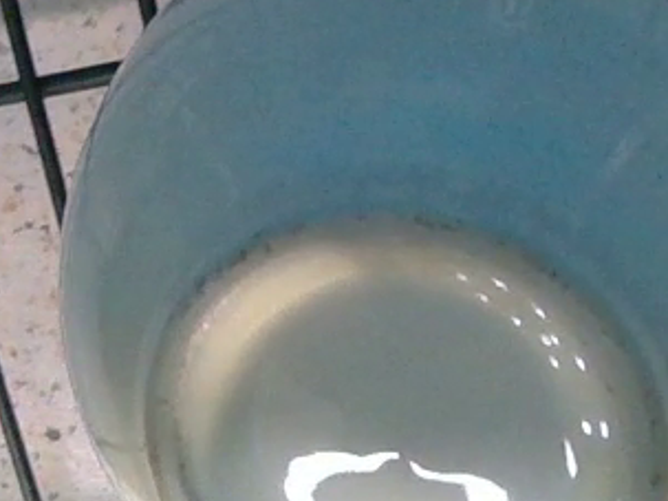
How far are the spot at (131, 429) and the bowl located at (470, 279) from each other?
41 millimetres
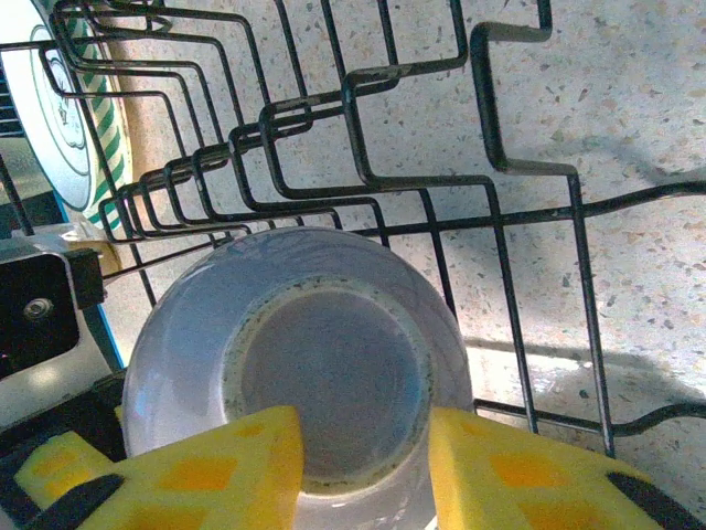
How far are the spot at (275, 498) and the lavender cup located at (320, 364) from each other?
34 millimetres
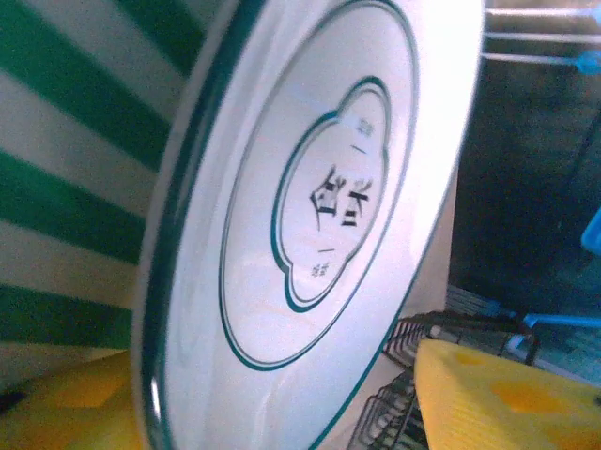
How far are the spot at (553, 365) and the spot at (76, 360) from each other?
917 millimetres
